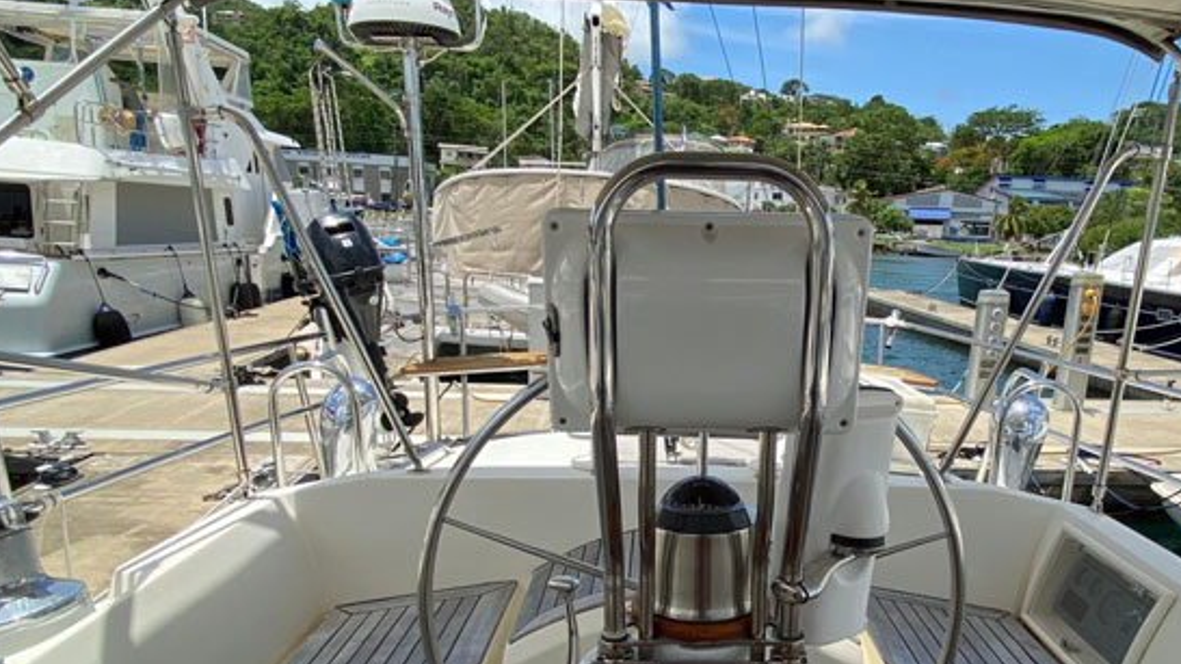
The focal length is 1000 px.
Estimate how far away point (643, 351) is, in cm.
141.1
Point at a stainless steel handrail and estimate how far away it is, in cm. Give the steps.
Location: (606, 355)
Edges: (619, 636), (714, 156)
Size in pixels = sqrt((714 - 619)^2 + (636 - 156)^2) = 489 px
Physical size: about 67.7 cm
Depth = focal length * physical size / size in pixels = 1000 * 67.7 / 489 = 138.4 cm
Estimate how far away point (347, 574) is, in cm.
258.8
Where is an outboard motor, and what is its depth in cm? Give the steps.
Location: (357, 290)
Edges: (336, 213), (394, 429)
Size in pixels = sqrt((394 - 336)^2 + (429 - 213)^2) = 224 px
Physical size: about 92.0 cm
Depth = focal length * physical size / size in pixels = 1000 * 92.0 / 224 = 410.7 cm
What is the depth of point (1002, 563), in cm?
266.5
